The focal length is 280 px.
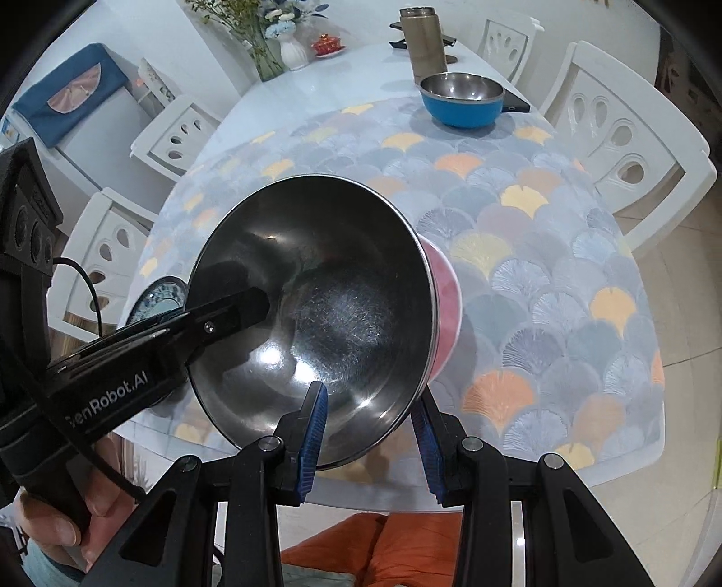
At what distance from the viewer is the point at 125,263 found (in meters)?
0.468

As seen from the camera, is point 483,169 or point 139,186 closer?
point 483,169

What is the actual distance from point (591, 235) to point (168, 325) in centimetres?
33.9

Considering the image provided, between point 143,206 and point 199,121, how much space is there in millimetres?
384

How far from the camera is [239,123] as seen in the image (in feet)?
1.804

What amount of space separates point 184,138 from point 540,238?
0.945 metres

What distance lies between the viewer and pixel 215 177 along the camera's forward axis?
1.400ft

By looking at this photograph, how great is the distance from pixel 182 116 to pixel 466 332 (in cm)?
99.9

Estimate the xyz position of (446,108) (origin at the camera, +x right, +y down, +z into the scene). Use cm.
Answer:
(10.5, -26.5, 26.4)

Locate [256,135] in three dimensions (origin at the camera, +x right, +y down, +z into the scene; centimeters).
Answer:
(-22.4, -39.0, 46.6)

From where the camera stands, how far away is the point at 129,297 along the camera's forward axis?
378mm

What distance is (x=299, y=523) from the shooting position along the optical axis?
0.882m

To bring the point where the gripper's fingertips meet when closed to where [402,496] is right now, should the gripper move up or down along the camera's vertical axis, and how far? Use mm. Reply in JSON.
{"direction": "down", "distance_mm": 104}

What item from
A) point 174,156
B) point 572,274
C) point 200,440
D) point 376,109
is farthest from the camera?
point 174,156

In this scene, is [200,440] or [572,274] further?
[200,440]

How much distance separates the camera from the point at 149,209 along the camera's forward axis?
1.736 ft

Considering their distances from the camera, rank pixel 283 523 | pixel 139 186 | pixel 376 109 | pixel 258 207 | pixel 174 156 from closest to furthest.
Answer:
pixel 258 207 → pixel 376 109 → pixel 139 186 → pixel 174 156 → pixel 283 523

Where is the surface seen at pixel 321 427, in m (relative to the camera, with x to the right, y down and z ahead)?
(-0.016, 0.042, 0.101)

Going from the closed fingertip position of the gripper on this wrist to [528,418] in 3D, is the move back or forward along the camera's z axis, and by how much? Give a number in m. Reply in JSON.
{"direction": "forward", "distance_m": 0.046}

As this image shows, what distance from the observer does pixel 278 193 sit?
114 mm

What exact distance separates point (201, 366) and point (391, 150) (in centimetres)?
33.7

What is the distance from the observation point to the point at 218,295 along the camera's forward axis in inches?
5.15

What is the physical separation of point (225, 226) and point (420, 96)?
45.2 centimetres

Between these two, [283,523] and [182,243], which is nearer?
[182,243]

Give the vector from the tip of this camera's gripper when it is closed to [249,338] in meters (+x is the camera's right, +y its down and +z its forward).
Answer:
(-0.063, -0.026, 0.014)

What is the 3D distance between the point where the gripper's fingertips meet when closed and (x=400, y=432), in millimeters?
93

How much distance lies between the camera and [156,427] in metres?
0.272
